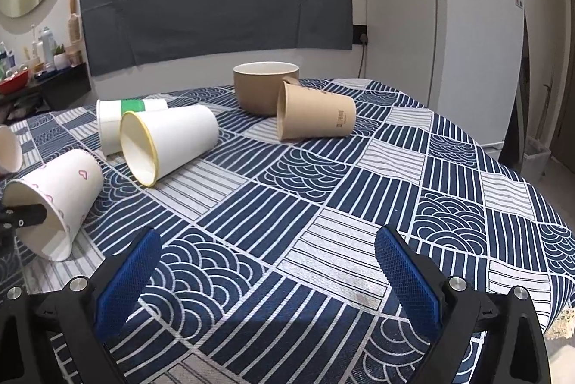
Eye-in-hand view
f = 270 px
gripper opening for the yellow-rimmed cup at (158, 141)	6 centimeters
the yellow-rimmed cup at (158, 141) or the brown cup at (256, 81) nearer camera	the yellow-rimmed cup
